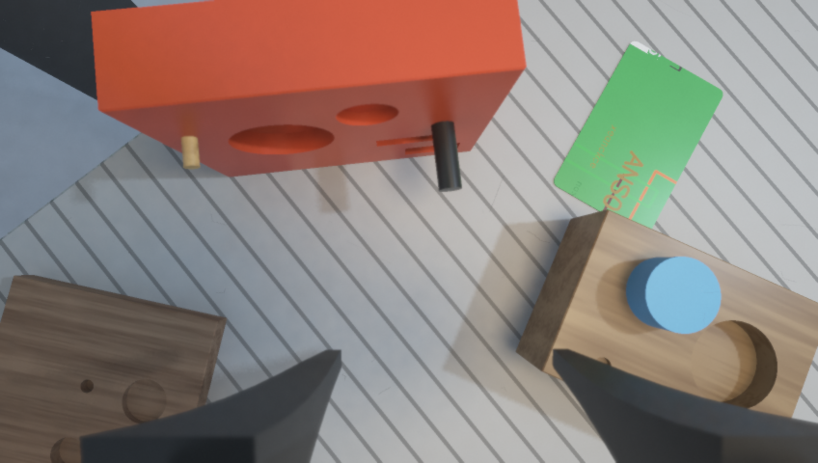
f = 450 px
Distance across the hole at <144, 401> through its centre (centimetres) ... 1.9
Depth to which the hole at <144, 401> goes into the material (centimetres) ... 0.3
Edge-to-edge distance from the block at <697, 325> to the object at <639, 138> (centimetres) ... 0.7
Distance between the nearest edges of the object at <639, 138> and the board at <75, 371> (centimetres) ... 17.1
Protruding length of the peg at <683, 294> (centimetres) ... 1.4
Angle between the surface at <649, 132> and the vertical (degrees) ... 90
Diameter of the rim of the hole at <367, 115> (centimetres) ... 2.1
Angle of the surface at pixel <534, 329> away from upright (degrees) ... 0
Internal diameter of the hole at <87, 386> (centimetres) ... 0.6
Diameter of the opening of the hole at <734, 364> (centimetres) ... 3.5
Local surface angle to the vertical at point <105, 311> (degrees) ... 90
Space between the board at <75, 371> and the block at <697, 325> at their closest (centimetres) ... 13.9
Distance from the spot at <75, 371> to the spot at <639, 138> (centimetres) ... 28.6
